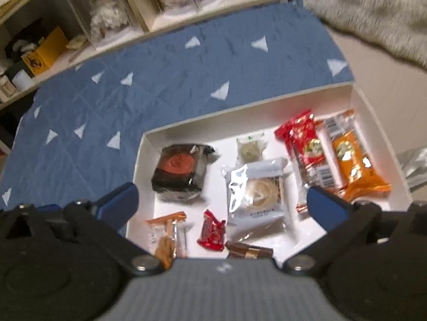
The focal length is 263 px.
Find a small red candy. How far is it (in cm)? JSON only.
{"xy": [212, 230], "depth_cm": 29.7}
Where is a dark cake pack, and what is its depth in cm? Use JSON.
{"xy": [181, 167], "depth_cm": 34.8}
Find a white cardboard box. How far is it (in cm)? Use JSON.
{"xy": [248, 114], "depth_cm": 37.0}
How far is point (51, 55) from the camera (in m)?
0.774
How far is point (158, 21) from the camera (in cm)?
66.4
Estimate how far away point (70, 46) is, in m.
0.742
